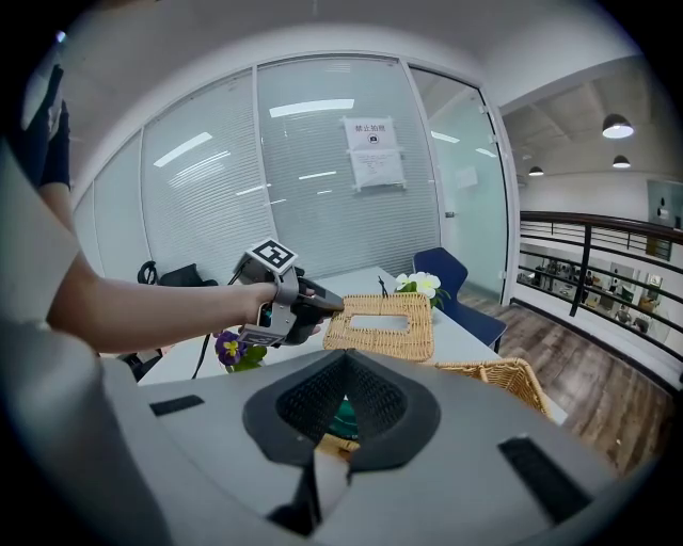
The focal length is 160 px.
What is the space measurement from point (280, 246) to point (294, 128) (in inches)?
38.92

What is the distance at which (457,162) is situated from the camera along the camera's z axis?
1422 mm

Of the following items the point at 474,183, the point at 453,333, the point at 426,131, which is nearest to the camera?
the point at 453,333

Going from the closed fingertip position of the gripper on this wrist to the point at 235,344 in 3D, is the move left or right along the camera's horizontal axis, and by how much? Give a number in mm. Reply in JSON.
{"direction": "left", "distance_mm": 188}

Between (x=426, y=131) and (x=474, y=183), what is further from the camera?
(x=474, y=183)

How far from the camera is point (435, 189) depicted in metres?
0.954

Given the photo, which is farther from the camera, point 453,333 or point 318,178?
point 318,178

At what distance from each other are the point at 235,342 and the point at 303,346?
0.218 metres

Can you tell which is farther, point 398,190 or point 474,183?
point 474,183

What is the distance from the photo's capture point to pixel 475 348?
27.6 centimetres

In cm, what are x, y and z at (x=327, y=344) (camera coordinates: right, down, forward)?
(-3.1, 12.7, 26.2)

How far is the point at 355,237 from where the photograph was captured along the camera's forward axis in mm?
974

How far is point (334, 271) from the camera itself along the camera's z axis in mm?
1007

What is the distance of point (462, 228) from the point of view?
1684 mm

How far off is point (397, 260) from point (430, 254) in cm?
21.8

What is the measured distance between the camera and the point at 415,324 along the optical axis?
0.235 metres

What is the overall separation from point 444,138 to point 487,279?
69.59 inches

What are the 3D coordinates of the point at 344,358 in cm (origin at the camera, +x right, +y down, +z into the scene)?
(-0.1, 5.8, 9.8)

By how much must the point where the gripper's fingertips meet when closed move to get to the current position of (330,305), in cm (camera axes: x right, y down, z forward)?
(-1.9, 0.7, 16.9)

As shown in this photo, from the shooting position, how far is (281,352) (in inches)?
16.33

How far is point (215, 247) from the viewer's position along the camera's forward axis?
0.856m

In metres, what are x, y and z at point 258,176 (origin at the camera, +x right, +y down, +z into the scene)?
(-0.508, -0.557, 0.801)

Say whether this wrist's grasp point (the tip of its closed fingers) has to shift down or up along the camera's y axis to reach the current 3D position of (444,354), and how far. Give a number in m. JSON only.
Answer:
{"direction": "down", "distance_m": 0.124}

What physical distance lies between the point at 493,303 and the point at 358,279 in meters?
1.826

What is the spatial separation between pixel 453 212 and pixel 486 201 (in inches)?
17.83

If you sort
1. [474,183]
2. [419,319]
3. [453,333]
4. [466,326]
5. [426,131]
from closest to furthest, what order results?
[419,319] → [453,333] → [466,326] → [426,131] → [474,183]

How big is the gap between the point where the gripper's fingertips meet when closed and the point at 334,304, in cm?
17.6
